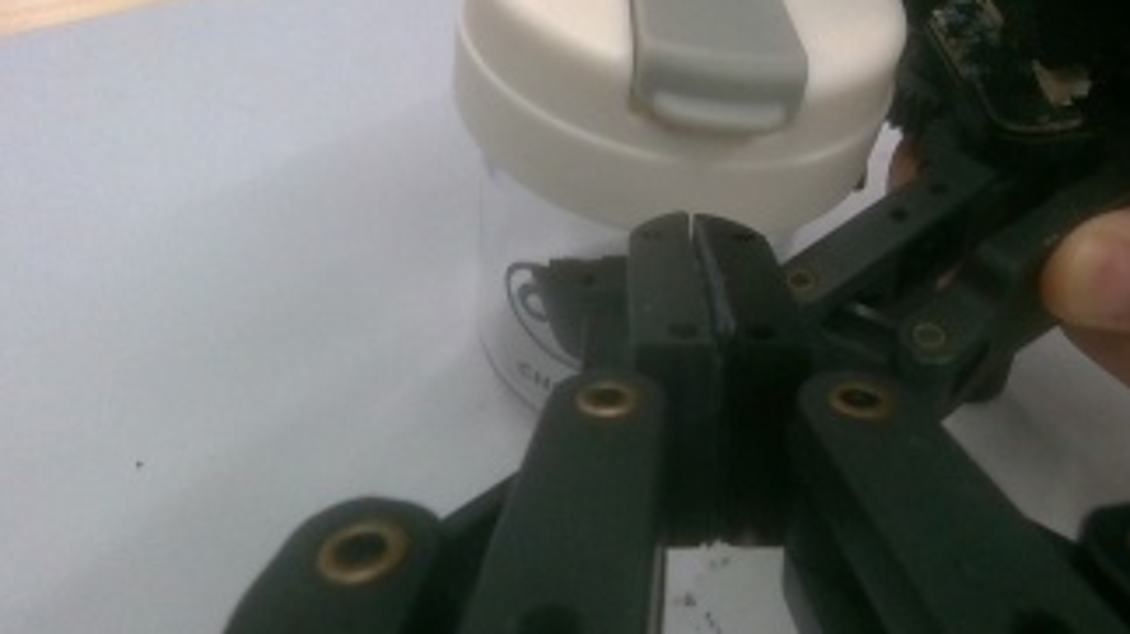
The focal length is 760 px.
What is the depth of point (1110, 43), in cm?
12.4
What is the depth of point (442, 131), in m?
0.274
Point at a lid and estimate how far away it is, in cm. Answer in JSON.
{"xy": [575, 75], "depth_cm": 11.5}
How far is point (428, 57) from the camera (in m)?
0.306
